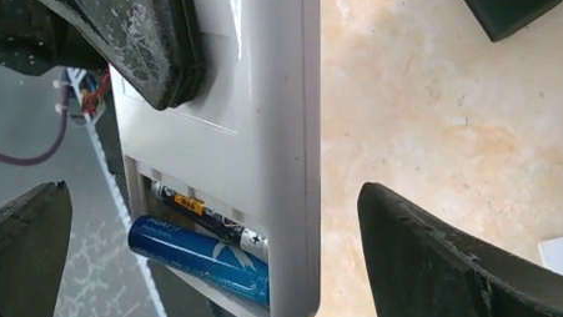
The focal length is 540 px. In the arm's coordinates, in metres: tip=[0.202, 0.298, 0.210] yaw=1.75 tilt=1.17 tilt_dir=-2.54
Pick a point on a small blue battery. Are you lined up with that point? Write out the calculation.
Small blue battery: pixel (186, 250)
Where the gripper would land, going straight down: (210, 194)
Gap right in the image: about 0.011 m, ignoring height (the point only appears left of the landing spot because of the viewpoint)
Gap up in the image: about -0.013 m
Image right, in the arm's axes = (cos(yaw), sin(yaw)) = (cos(1.75), sin(1.75)) = (-0.178, 0.984)
Image up, in the arm's axes = (-sin(yaw), cos(yaw)) = (-0.984, -0.178)
Move = gap right * image right + gap up * image up = 0.011 * (-0.178, 0.984) + (-0.013) * (-0.984, -0.178) = (0.011, 0.013) m
Goal = tip + move = (0.202, 0.298) + (0.011, 0.013) = (0.213, 0.311) m
Length of the move = sqrt(0.011^2 + 0.013^2) = 0.017 m
Lined up (within 0.02 m)? 0.017 < 0.02, so yes
